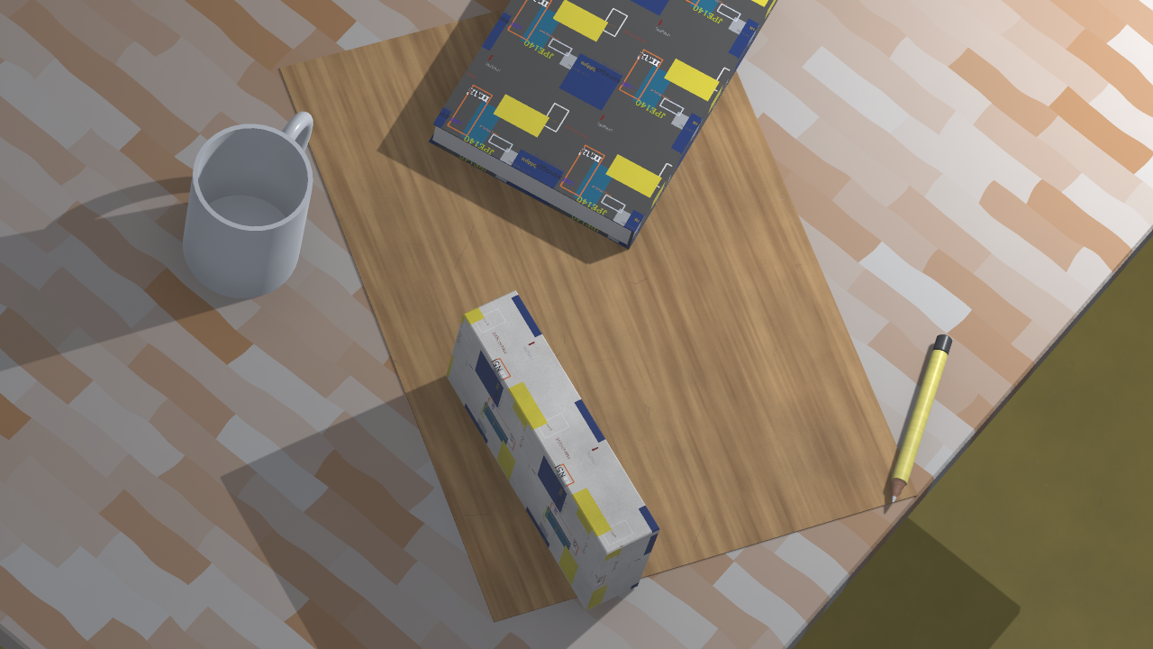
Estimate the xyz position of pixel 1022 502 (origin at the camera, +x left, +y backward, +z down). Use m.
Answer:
(-0.362, -3.917, 0.144)

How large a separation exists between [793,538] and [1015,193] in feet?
0.956

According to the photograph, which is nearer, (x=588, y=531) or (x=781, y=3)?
(x=588, y=531)

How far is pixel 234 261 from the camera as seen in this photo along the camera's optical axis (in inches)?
116.24

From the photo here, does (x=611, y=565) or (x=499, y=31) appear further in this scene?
(x=499, y=31)

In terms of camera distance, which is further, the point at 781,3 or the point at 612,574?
the point at 781,3

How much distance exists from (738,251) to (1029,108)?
0.741 feet

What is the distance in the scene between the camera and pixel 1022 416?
395.0 centimetres

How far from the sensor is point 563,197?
9.971ft

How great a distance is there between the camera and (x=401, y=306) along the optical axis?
300.9cm

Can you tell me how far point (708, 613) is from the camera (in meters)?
2.950

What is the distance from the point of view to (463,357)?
294.6 centimetres

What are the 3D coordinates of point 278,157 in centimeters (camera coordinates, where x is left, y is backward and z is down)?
(18.3, -296.7, -10.3)

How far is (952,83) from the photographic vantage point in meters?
3.134

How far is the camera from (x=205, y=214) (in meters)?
2.920

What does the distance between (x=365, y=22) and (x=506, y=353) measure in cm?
29.8

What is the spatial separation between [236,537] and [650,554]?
254 millimetres
